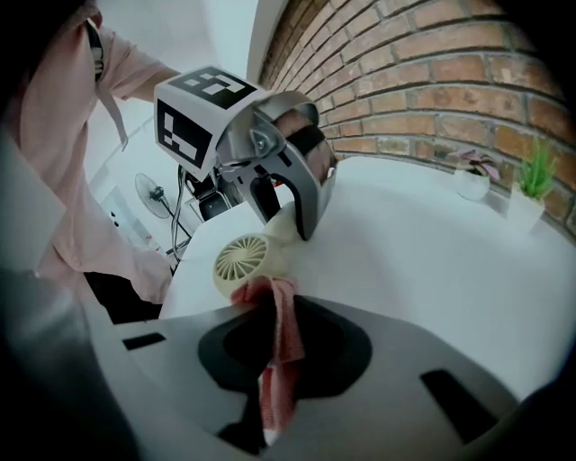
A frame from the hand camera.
depth reading for pixel (362, 257) ... 5.0in.
pixel (292, 167) / pixel (195, 251) distance ... 10.9in.
pixel (219, 205) depth value ... 49.4in.
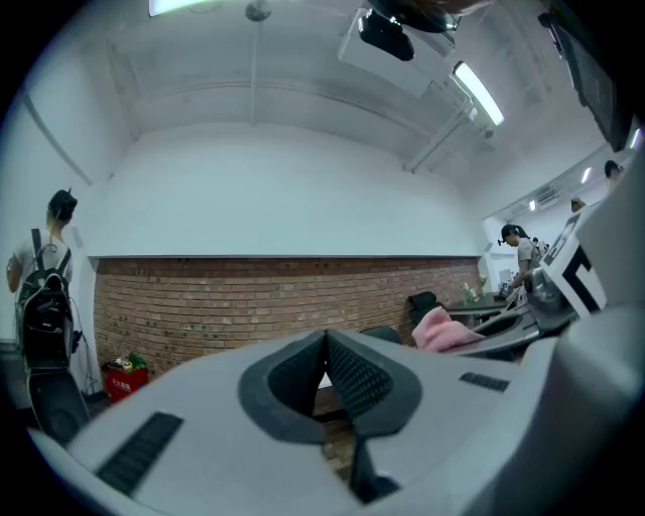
depth reading for pixel (335, 172) ... 58.5in.
pixel (434, 313) / pixel (273, 335) distance ... 44.4in.
pixel (344, 288) depth value ... 50.5in.
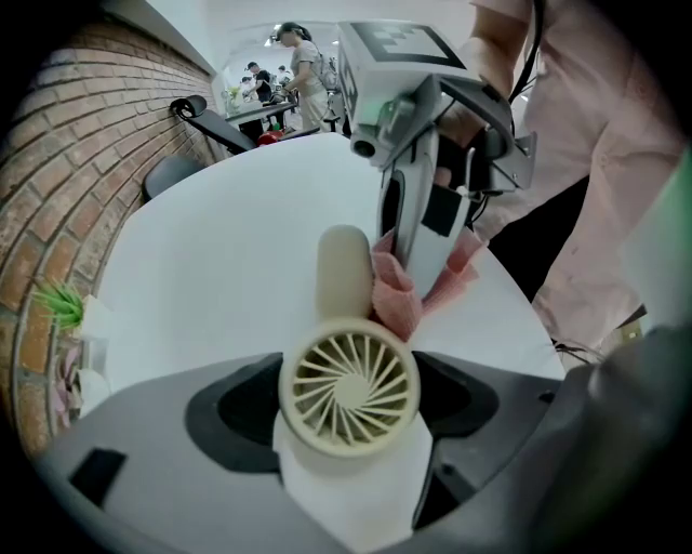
depth reading for the cloth @ (395, 294) ... 3.3in.
pixel (197, 253) / the cloth @ (395, 294) distance ... 8.3in.
pixel (221, 219) depth value ... 6.9in.
